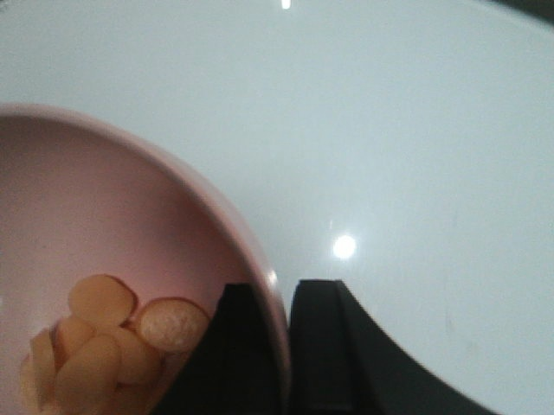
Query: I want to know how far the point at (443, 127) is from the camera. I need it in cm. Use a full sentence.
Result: Seen from the camera, the point at (443, 127) lies at a depth of 43.8 cm.
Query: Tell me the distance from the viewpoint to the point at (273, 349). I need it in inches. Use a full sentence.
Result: The point at (273, 349) appears at a camera distance of 3.5 in.
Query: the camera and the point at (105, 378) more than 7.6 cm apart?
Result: Yes.
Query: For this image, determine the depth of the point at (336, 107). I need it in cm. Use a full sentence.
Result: The point at (336, 107) is at a depth of 45.7 cm.
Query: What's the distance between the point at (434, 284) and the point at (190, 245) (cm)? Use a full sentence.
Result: As the crow flies, the point at (434, 284) to the point at (190, 245) is 26.2 cm.
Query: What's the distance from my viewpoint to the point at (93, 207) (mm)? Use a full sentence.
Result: The point at (93, 207) sits 147 mm from the camera.
